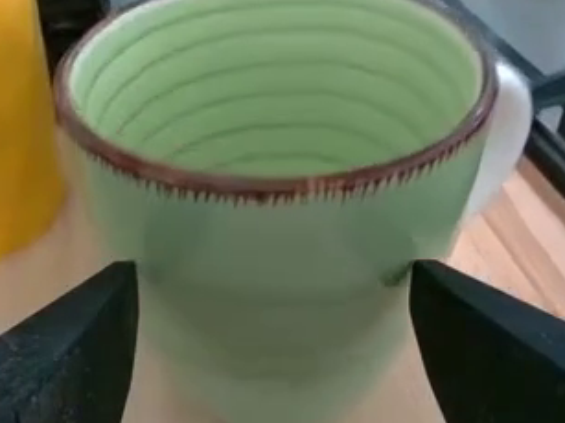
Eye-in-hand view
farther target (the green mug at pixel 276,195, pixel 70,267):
Pixel 70,267.
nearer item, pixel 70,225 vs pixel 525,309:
Pixel 525,309.
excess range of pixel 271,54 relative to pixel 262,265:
51 millimeters.
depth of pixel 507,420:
82 millimeters.
